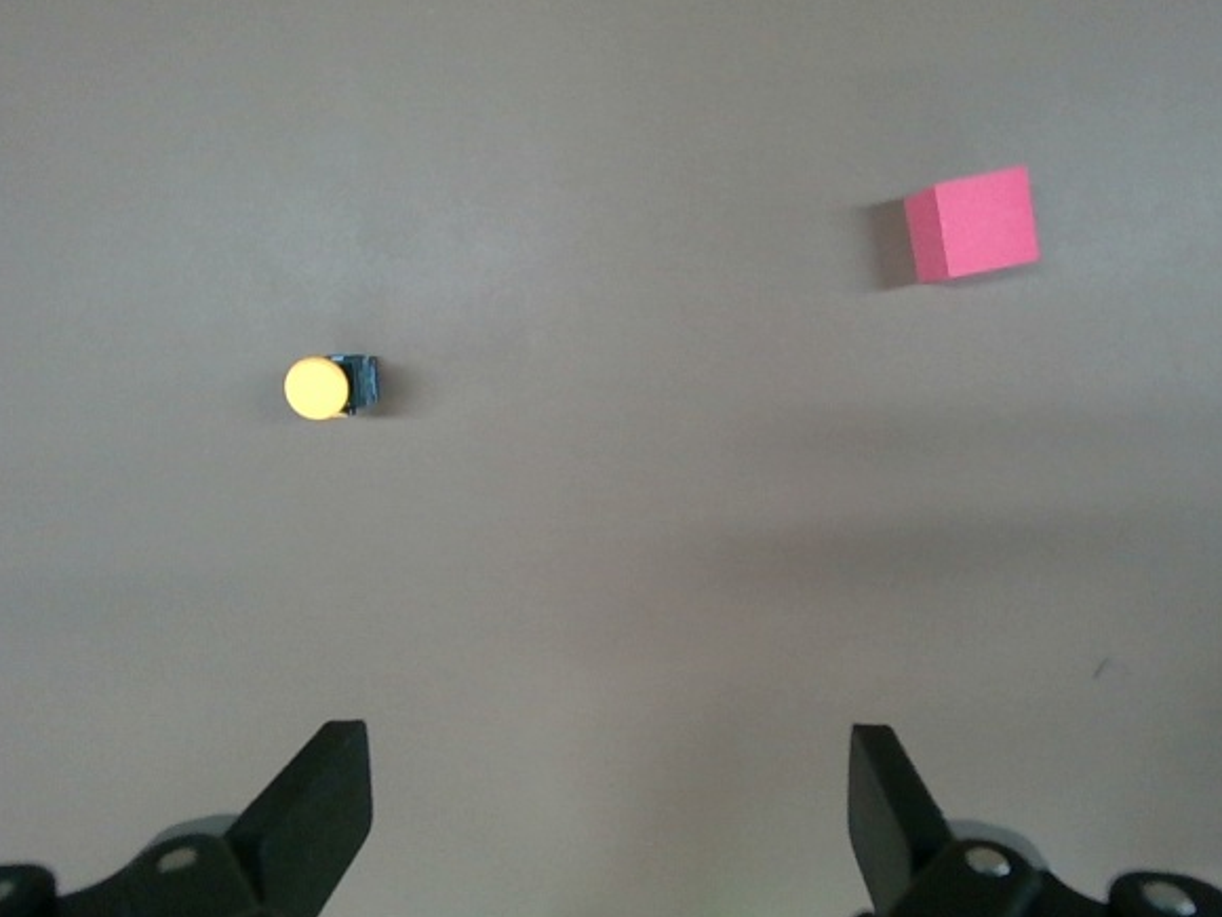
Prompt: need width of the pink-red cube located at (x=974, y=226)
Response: Roughly 8 centimetres.

